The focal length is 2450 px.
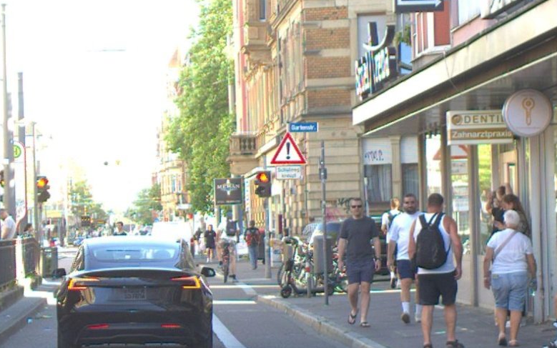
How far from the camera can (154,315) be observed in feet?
91.3

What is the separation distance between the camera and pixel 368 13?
73885 mm

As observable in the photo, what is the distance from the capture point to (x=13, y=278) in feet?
137

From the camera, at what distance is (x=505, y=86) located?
30.7 metres

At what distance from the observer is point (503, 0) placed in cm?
3272

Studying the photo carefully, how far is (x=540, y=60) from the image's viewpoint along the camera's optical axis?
27.5m

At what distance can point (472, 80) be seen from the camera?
105 feet

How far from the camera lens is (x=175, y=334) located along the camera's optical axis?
27.8 metres

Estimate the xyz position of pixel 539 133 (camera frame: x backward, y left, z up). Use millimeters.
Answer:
(-29935, -3155, 484)

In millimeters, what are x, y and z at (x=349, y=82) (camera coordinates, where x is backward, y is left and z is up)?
(-74019, -2122, 2722)

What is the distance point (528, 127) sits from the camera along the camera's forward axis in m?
33.2
